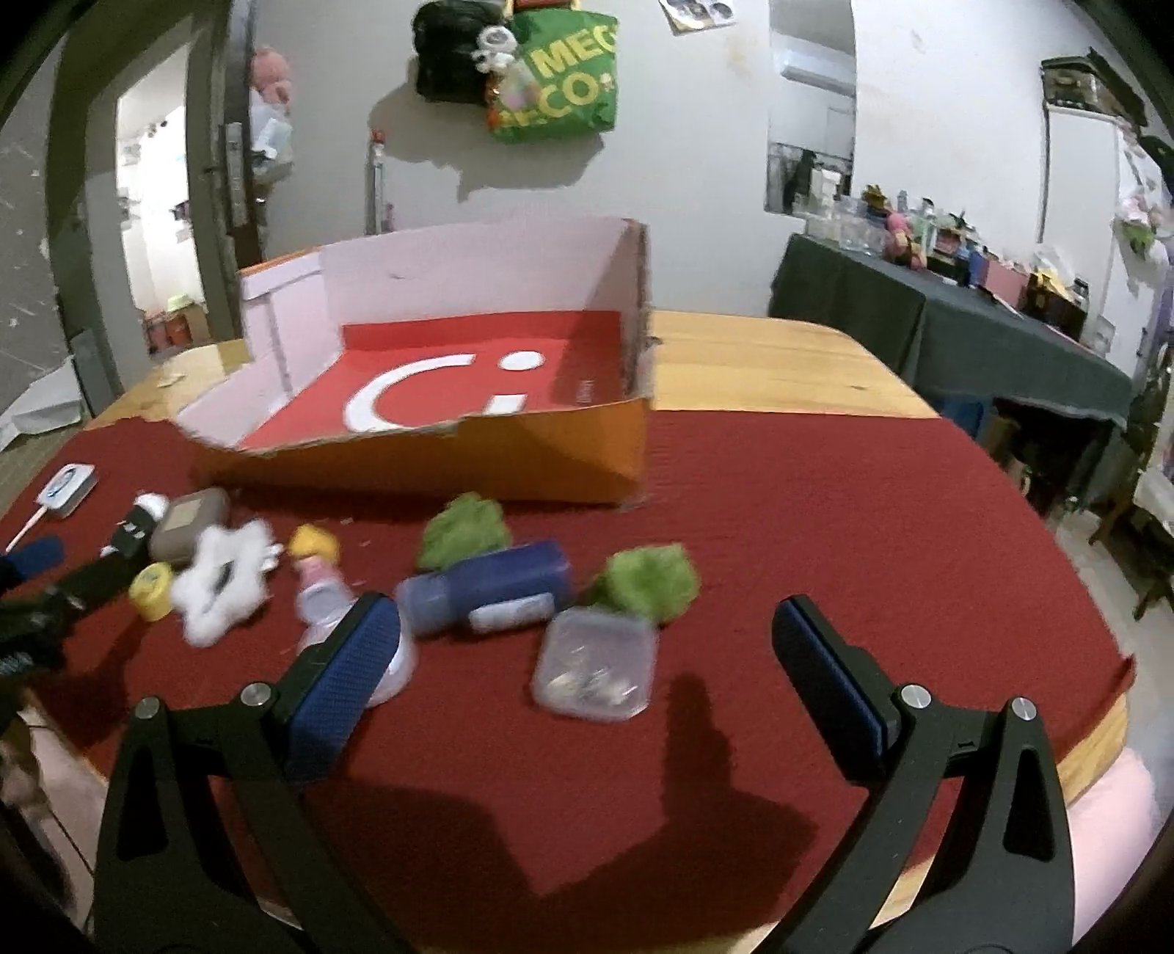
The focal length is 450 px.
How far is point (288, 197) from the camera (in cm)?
84.0
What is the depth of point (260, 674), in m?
0.133
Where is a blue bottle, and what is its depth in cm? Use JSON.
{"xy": [511, 588], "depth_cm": 14.4}
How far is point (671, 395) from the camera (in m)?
0.321
